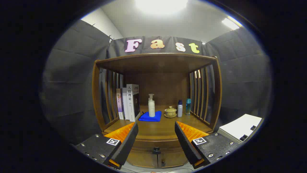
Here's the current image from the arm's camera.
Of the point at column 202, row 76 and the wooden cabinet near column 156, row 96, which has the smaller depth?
the point at column 202, row 76
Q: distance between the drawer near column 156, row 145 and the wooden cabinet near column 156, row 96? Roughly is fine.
41 cm
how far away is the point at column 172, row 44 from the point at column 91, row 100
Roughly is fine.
148 cm
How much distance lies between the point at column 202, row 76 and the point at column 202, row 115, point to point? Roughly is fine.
26 cm
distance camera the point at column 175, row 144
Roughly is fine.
25 cm
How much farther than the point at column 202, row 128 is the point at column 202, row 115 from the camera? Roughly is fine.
9 cm
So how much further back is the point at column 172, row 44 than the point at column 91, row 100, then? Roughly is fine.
37 cm
